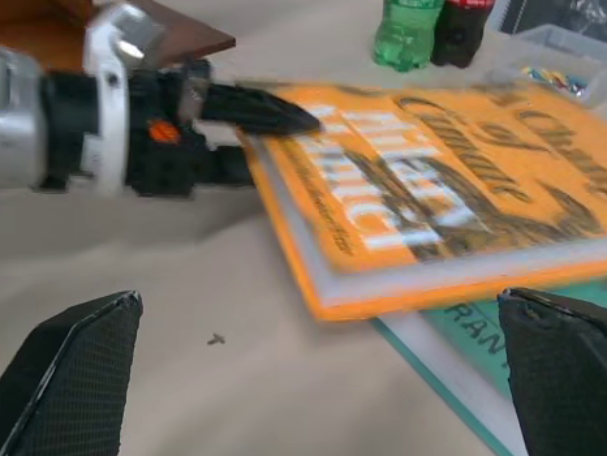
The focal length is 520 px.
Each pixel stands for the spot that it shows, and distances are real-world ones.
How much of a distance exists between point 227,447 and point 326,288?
0.259ft

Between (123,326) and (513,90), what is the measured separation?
361mm

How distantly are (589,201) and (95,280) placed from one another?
0.266m

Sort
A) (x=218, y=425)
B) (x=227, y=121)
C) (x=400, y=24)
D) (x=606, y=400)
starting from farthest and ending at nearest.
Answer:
(x=400, y=24)
(x=227, y=121)
(x=218, y=425)
(x=606, y=400)

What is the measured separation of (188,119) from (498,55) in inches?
17.55

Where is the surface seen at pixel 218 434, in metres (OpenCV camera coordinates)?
(-0.037, 0.088, 0.213)

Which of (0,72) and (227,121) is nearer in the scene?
(0,72)

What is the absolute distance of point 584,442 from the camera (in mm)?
73

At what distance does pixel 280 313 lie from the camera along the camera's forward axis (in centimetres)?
27.0

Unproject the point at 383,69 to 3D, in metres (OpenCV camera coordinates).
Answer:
(0.080, -0.159, 0.529)

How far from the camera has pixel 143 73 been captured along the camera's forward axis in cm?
25.3

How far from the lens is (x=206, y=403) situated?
22.4 cm

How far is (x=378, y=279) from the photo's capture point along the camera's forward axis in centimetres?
22.2

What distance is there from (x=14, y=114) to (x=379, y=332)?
20.1cm

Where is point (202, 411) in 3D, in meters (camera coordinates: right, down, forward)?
(-0.045, 0.081, 0.220)

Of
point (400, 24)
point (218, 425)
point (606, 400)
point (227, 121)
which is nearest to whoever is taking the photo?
point (606, 400)

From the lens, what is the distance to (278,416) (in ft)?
0.735

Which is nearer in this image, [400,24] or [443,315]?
[443,315]

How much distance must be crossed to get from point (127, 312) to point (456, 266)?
17.0cm

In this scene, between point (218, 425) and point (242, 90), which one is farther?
point (242, 90)

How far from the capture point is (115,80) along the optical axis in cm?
23.6

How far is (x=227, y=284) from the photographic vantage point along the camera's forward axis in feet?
0.923

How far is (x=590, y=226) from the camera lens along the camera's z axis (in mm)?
260
